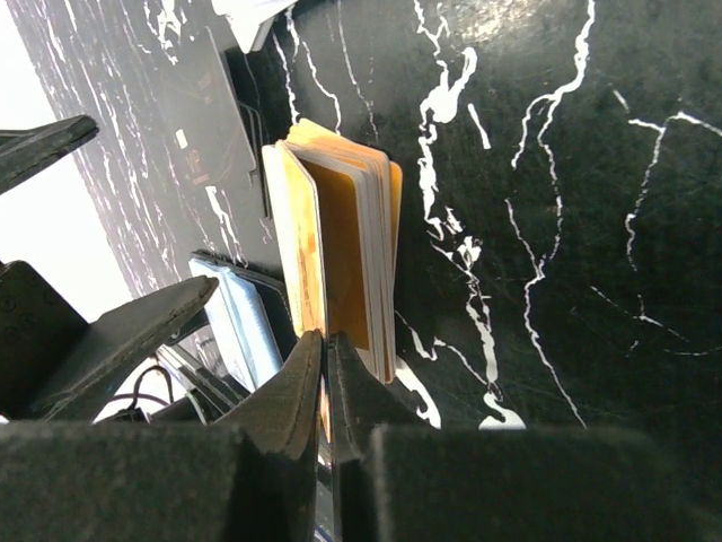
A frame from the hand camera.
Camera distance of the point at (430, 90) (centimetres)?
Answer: approximately 12.6cm
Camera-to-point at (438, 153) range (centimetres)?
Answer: approximately 13.2cm
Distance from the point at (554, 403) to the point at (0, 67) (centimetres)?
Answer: approximately 84.4cm
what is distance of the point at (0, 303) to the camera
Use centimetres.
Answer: approximately 17.7cm
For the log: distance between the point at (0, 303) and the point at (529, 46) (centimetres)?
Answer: approximately 19.7cm
